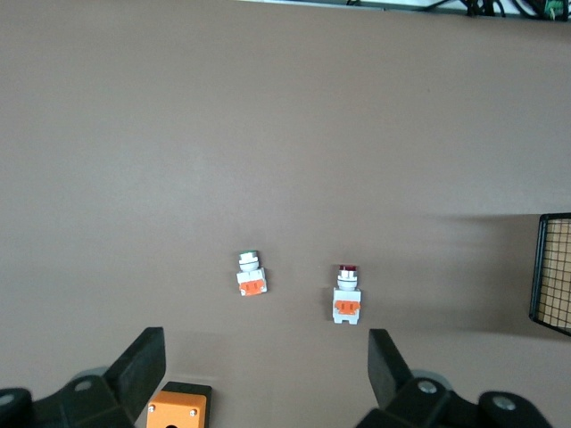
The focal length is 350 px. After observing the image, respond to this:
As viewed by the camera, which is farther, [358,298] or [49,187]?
[49,187]

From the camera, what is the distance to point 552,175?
0.506 meters

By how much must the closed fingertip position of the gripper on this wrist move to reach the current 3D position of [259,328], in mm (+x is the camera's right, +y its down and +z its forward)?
(-34, 105, 357)

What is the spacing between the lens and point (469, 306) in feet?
1.668

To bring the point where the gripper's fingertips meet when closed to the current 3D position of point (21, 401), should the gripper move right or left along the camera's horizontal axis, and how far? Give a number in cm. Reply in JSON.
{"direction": "left", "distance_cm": 6.7}

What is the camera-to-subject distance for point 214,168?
1.732ft

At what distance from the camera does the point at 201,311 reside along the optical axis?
1.725 ft

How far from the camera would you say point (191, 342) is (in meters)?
0.526

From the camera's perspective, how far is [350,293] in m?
0.487

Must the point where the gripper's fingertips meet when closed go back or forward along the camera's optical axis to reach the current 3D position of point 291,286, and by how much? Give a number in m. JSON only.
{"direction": "forward", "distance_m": 0.356}

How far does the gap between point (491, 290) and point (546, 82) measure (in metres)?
0.319

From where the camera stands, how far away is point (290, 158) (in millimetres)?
523

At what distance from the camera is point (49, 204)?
0.538m

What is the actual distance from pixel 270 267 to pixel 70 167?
0.351 m

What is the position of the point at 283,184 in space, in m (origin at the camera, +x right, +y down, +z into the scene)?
(-0.008, -0.051, 0.523)

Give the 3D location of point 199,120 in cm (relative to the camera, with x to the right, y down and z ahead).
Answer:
(-13.7, -14.9, 53.0)

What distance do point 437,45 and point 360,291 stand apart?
38.7 centimetres

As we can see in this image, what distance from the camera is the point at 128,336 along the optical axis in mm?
530

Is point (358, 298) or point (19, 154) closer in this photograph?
point (358, 298)

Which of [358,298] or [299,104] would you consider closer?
[358,298]

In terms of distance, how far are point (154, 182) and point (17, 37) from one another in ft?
1.050

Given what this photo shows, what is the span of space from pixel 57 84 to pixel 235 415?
584 millimetres

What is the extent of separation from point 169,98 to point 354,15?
1.017ft

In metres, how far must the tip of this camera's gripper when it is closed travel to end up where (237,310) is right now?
0.374

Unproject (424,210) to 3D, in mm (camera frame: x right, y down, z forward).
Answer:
(202, -10, 514)
